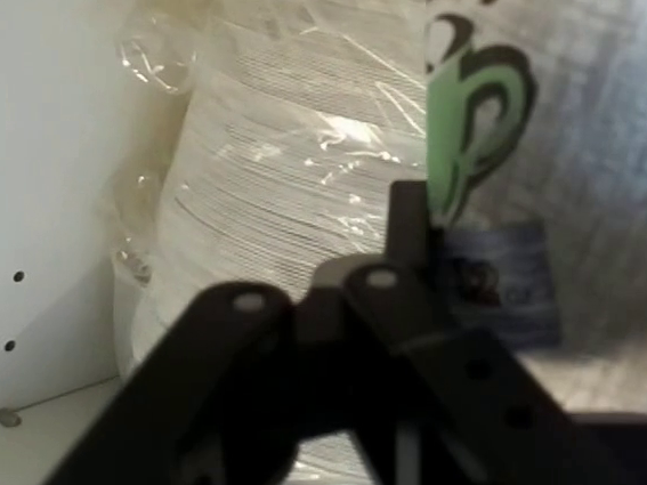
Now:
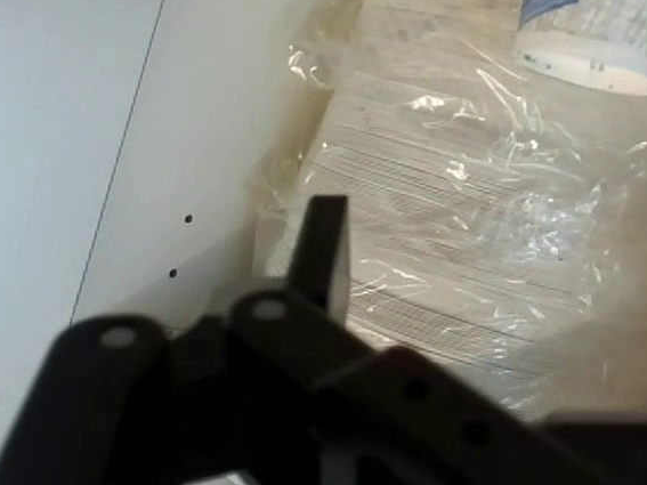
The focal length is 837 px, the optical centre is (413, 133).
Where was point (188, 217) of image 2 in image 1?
[18, 274]
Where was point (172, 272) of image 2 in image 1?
[9, 344]
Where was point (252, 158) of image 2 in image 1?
[97, 178]
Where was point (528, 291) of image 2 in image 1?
hidden
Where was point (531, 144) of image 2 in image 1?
hidden
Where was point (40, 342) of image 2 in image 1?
out of view
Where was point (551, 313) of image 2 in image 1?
hidden
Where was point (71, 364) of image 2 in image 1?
on the gripper
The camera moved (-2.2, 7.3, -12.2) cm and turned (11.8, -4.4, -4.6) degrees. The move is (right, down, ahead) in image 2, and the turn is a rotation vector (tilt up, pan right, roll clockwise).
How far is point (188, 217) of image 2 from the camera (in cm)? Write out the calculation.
Same point in image 1: (18, 274)
Lens distortion: small
Corrected for the turn = (18, 274) rotated by (-11.8, 4.4, 4.6) degrees = (58, 421)
Disparity in y = 421 - 217 = 204 px
Pixels from centre = 421 - 133 = 288 px
Depth = (focal length * move down - pixels from centre * move ahead) / disparity = (837 * 7.3 - 288 * (-12.2)) / 204 = (6110.1 - (-3513.6)) / 204 = 9623.7 / 204 = 47.2 cm
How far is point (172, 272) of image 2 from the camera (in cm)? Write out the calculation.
Same point in image 1: (9, 344)
Lens distortion: small
Corrected for the turn = (9, 344) rotated by (-11.8, 4.4, 4.6) degrees = (37, 496)
Disparity in y = 496 - 272 = 224 px
Pixels from centre = 496 - 133 = 363 px
Depth = (focal length * move down - pixels from centre * move ahead) / disparity = (837 * 7.3 - 363 * (-12.2)) / 224 = (6110.1 - (-4428.6)) / 224 = 10538.7 / 224 = 47.0 cm
